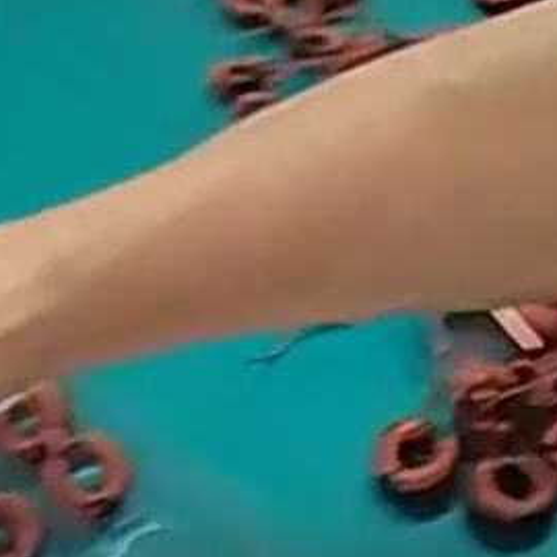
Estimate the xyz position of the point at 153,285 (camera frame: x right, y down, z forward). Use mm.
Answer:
(-30, 2, 321)

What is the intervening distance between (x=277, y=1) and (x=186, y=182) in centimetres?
34.1

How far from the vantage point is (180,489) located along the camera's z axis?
423mm

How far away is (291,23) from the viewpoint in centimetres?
65.5

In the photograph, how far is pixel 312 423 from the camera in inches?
16.96

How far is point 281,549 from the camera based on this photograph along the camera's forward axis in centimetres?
41.0

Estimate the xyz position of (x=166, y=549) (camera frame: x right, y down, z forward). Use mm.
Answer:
(-35, 84, 418)

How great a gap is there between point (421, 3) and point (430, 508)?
0.449 metres

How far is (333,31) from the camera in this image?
646 millimetres

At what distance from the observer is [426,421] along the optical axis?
1.414 ft

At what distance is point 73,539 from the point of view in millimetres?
407

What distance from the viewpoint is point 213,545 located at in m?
0.415

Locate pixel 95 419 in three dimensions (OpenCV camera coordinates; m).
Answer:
(-0.058, 0.045, 0.426)

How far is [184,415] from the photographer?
1.409ft
